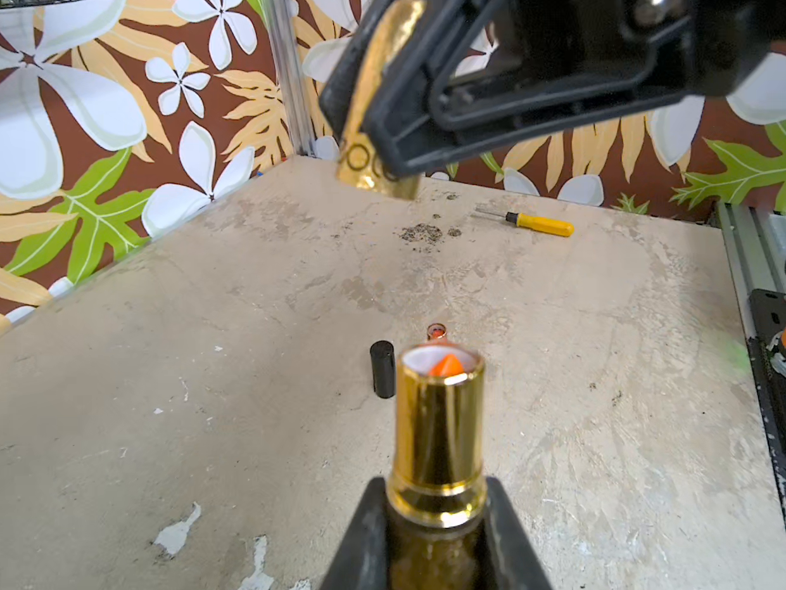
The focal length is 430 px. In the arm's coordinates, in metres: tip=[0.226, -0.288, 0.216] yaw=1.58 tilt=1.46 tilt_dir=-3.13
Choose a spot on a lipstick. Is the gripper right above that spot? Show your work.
Lipstick: at (437, 434)
Going straight down, the gripper lands at: (438, 502)
Error right in the picture ≈ 0.000 m
Error up in the picture ≈ -0.007 m (as if seen from straight overhead; perspective puts the point's pixel above the landing spot)
Picture right, in the arm's axes = (cos(yaw), sin(yaw)) = (cos(1.58), sin(1.58)) = (-0.009, 1.000)
Picture up, in the arm's axes = (-sin(yaw), cos(yaw)) = (-1.000, -0.009)
Move = error right × picture right + error up × picture up = 0.000 × (-0.009, 1.000) + (-0.007) × (-1.000, -0.009) = (0.007, 0.000) m
Goal = tip + move = (0.226, -0.288) + (0.007, 0.000) = (0.233, -0.288) m
Distance to move = √(0.007² + 0.000²) = 0.007 m
Lined up (within 0.02 m)? 0.007 < 0.02, so yes
